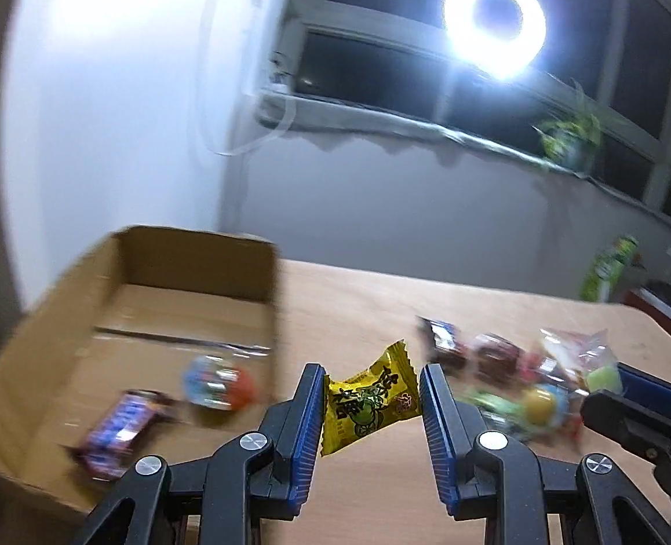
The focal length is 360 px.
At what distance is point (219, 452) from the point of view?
75mm

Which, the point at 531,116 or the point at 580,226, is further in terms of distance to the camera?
the point at 531,116

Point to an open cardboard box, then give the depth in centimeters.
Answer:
(195, 256), 32.3 centimeters

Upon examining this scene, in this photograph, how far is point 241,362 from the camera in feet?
0.866

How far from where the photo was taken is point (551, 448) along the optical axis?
22.3cm

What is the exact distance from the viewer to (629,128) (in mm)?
1429

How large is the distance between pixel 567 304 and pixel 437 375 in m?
0.499

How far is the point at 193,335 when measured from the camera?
0.280m

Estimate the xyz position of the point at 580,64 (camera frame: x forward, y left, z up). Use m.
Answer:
(1.296, -1.229, 1.110)

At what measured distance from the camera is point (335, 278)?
1.378ft

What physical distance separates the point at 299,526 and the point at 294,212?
0.733 metres

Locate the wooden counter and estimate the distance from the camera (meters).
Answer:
(380, 534), 0.158 meters

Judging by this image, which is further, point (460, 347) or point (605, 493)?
point (460, 347)

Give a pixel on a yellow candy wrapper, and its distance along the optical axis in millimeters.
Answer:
[369,398], 108 millimeters

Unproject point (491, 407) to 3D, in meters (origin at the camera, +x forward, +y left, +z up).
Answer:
(0.252, -0.123, -0.108)

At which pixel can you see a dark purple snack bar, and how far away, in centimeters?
[120,427], 16.2 centimeters

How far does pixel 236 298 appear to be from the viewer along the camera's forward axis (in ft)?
1.110

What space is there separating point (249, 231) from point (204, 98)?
39.8 centimetres

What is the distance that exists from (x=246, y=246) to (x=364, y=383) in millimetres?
238

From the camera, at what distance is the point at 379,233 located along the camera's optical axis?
0.862 meters

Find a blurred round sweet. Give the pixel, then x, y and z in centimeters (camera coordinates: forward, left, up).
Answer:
[218,381], at (21.9, 7.8, -7.1)

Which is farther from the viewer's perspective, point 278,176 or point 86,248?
point 278,176
